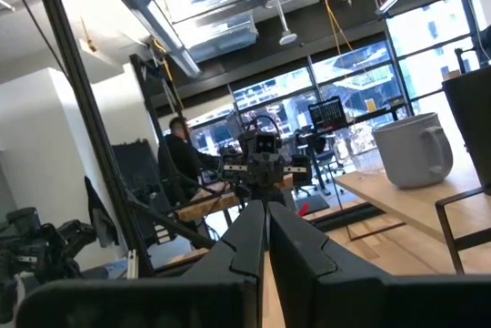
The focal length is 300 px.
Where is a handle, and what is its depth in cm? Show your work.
Location: (433, 135)
Endpoints: (432, 126), (444, 174)
Apparent span = √((444 − 432)² + (174 − 126)²) = 49 px
Real span ≈ 6.2 cm
Distance = focal length × real span ÷ apparent span = 300 × 6.2 ÷ 49 = 38.0 cm
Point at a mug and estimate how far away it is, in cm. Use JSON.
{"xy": [411, 140], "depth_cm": 37.7}
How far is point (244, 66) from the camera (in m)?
3.98
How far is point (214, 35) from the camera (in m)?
3.57
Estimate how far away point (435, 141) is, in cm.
35.9
